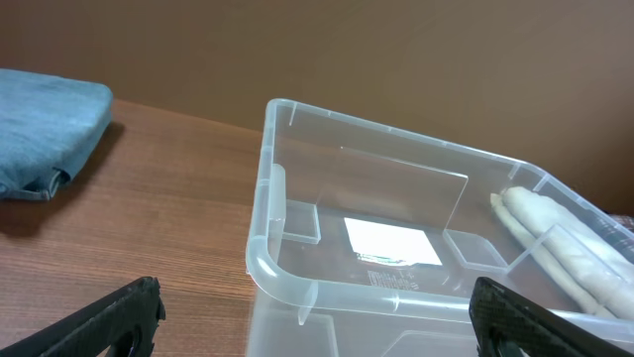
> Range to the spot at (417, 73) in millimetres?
570 millimetres.
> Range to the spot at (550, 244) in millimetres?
394 millimetres.
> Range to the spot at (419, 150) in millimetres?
414 millimetres.
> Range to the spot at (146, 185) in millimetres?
386 millimetres.
